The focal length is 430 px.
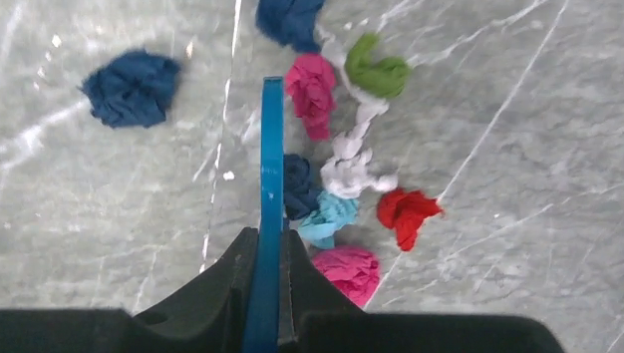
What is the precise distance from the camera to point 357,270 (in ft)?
0.94

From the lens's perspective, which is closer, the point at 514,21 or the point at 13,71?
the point at 13,71

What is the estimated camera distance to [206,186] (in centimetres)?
28.1

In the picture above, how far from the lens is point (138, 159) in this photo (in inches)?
10.49

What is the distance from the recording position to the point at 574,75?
1.042 feet

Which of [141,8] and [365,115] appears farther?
[365,115]

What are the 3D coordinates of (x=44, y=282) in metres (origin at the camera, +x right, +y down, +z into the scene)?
(-0.177, 0.070, 0.273)

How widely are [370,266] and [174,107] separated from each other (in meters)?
0.17

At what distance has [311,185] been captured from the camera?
276mm

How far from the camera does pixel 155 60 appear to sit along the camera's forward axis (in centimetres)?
24.1

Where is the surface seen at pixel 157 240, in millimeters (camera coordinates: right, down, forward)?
(-103, 43, 282)

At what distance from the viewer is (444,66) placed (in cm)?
29.5

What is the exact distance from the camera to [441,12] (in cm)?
28.6

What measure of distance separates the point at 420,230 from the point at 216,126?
165 mm

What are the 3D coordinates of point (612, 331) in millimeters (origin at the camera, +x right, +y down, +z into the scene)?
(262, 136, 389)

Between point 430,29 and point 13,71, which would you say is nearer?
point 13,71

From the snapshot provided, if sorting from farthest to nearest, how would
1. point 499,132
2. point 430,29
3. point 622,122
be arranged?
point 622,122 > point 499,132 > point 430,29

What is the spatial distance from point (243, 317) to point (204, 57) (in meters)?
0.20

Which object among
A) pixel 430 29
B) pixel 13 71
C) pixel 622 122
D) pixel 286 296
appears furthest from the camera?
pixel 622 122

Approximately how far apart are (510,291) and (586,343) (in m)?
0.10

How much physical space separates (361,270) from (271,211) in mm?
164

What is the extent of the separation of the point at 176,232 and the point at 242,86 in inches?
4.17

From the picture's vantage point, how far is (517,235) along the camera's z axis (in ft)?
1.12
